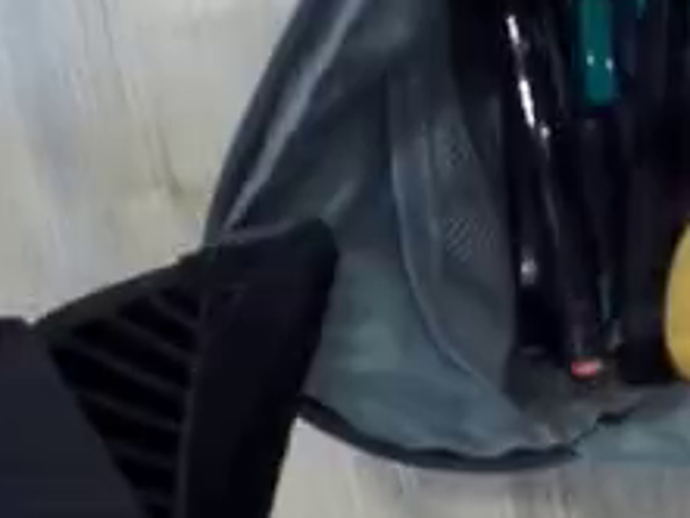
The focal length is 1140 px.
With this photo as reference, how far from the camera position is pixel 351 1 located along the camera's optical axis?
197 mm

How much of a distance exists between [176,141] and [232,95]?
0.020 meters

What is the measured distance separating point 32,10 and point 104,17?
0.021m

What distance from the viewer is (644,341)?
0.235 m

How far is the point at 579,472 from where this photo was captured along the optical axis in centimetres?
27.7

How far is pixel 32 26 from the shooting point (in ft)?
1.036

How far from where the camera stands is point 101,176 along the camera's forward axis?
316 millimetres

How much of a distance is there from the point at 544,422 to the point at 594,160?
5.5 centimetres

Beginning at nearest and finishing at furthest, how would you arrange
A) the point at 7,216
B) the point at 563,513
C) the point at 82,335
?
the point at 82,335
the point at 563,513
the point at 7,216

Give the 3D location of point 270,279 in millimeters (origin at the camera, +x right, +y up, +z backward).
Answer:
(-10, -3, -174)

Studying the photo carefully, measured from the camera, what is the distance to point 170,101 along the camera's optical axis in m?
0.303

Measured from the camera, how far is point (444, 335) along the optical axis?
0.230 meters

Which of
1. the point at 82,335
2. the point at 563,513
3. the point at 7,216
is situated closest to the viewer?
the point at 82,335

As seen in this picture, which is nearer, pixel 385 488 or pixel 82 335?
pixel 82 335

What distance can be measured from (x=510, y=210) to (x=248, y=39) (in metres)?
0.089

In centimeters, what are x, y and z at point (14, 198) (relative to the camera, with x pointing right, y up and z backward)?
(-8.6, 1.7, -32.8)

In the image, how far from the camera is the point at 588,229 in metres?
0.235

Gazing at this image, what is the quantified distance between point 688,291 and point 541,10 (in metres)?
0.065

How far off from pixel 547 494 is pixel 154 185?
0.127m

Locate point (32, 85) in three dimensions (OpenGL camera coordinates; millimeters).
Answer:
(-80, 46, -319)

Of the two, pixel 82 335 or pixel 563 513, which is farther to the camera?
pixel 563 513

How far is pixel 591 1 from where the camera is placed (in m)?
0.224

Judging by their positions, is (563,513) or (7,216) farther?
(7,216)
